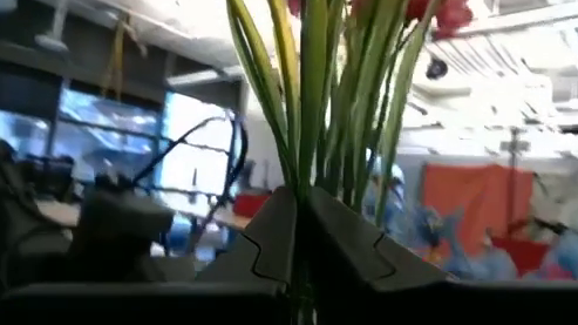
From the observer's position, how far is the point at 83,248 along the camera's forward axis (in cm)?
27.2

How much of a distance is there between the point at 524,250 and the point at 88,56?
4.533 metres

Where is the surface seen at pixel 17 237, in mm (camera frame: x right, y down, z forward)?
(-234, 65, 317)

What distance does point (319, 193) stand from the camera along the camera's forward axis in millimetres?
100

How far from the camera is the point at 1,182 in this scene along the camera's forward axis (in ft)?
1.188

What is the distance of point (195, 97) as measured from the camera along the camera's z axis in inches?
198.22

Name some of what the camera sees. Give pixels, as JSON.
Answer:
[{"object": "red flowers", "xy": [310, 173]}]

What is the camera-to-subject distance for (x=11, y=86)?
3.803m

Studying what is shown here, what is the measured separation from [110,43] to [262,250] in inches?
199.48

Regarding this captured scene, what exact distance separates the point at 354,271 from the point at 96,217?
254 millimetres

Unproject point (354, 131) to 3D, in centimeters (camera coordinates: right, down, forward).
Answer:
(2.1, -1.0, 12.6)

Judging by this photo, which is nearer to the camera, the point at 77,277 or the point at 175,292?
the point at 175,292

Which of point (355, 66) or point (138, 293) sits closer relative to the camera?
point (138, 293)

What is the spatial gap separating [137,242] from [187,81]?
4.992 meters

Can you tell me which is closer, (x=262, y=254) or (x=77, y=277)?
(x=262, y=254)

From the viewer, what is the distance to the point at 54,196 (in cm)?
365.9

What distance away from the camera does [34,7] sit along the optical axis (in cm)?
385.8

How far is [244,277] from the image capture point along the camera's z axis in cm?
6.0
